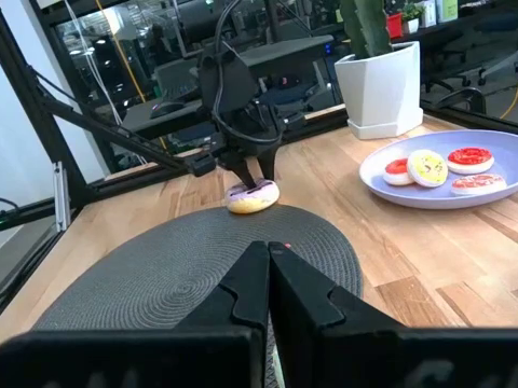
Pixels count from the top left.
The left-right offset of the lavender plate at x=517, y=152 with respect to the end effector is thirteen inches right.
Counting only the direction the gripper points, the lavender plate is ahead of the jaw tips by twelve inches.
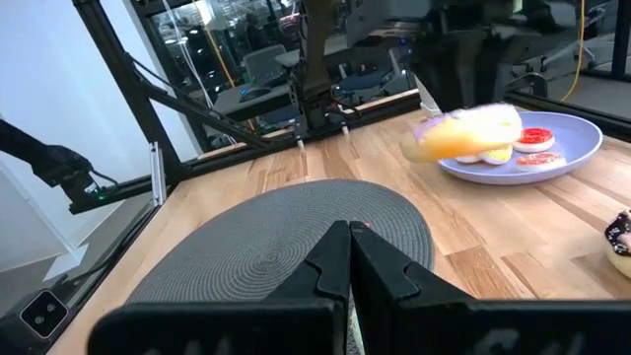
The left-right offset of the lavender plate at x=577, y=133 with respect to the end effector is thirteen inches right.
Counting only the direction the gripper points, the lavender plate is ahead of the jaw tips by twelve inches.
